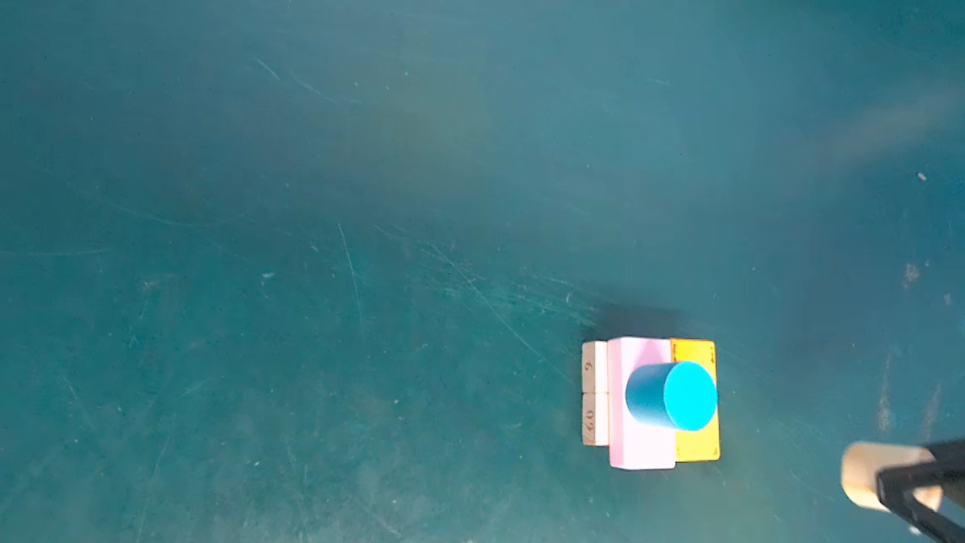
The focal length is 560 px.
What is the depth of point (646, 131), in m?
0.34
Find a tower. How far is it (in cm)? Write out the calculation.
Pixel: (654, 406)
Endpoints: (582, 403), (717, 403)
Size in pixels = 717 - 582 = 135 px
Actual size ≈ 6.6 cm
Distance from the camera = focal length * actual size / size in pixels = 560 * 6.6 / 135 = 27.4 cm
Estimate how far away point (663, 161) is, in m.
0.34
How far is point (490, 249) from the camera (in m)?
0.29
